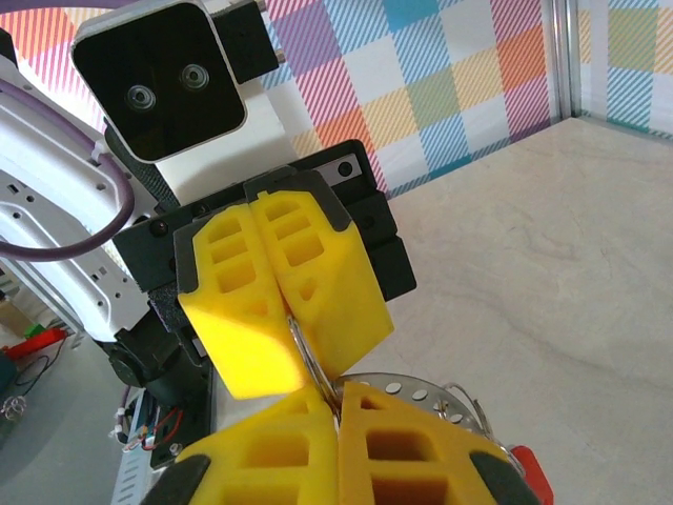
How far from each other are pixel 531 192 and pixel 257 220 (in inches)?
23.26

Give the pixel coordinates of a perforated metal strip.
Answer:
(422,390)

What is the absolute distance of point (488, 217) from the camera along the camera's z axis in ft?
1.986

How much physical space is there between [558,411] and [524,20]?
0.662m

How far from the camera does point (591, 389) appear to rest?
35.8 cm

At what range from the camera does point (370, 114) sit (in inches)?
28.81

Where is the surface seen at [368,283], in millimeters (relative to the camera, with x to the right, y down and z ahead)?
(9, 7, 105)

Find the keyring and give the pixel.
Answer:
(314, 361)

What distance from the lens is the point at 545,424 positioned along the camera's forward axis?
35.0 centimetres

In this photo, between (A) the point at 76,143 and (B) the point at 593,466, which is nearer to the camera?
(A) the point at 76,143

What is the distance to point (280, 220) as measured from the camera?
4.76 inches

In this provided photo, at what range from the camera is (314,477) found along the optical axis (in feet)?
0.191

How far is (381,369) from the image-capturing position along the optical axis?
18.10 inches

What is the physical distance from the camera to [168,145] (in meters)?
0.144

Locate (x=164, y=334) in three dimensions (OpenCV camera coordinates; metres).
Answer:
(-0.187, 0.090, 0.462)

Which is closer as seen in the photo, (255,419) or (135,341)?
(255,419)

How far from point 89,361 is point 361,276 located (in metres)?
0.748

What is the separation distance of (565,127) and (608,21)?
16.6cm

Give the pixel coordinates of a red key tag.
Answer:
(531,470)

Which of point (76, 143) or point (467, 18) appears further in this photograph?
point (467, 18)
